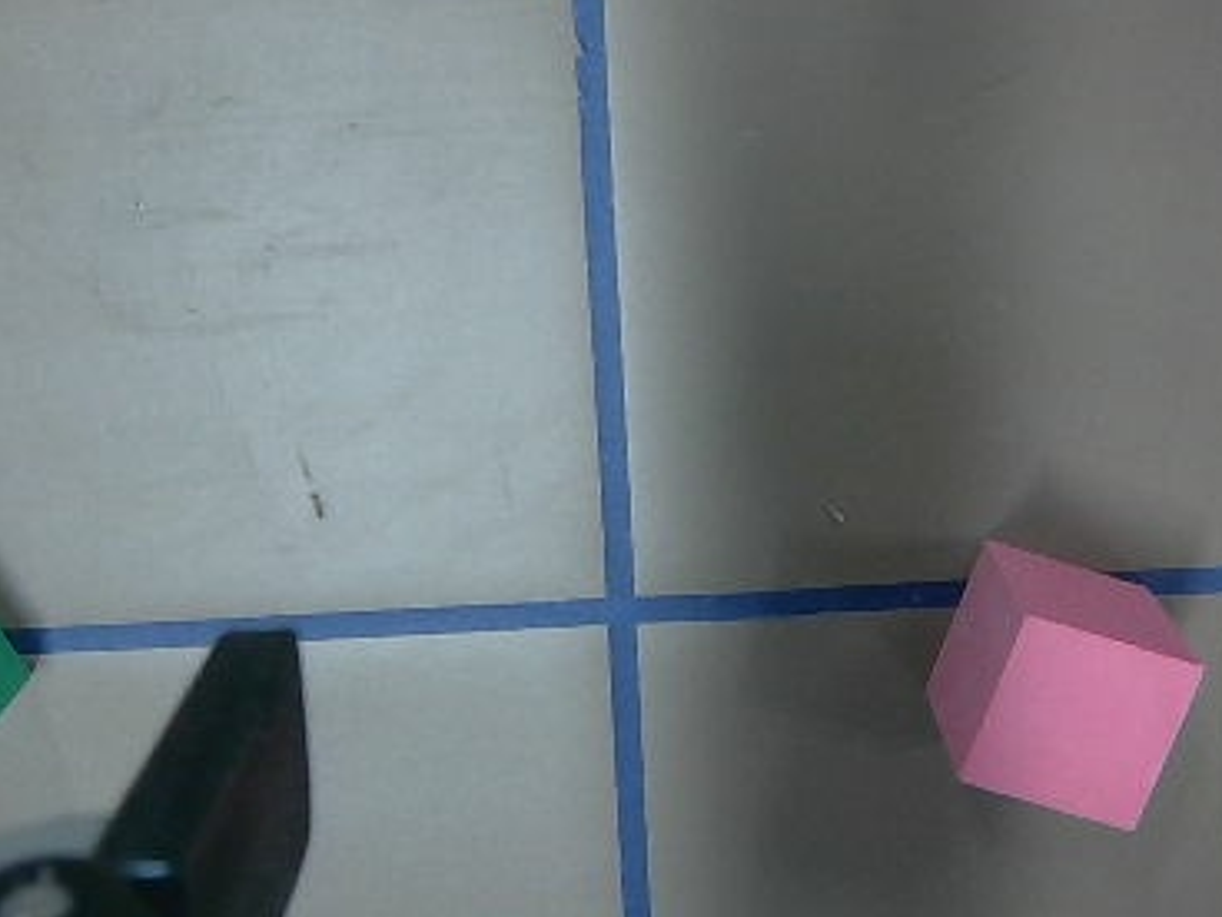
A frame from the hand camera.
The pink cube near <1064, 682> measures 7.8 cm across.
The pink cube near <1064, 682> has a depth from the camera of 47.0 cm.
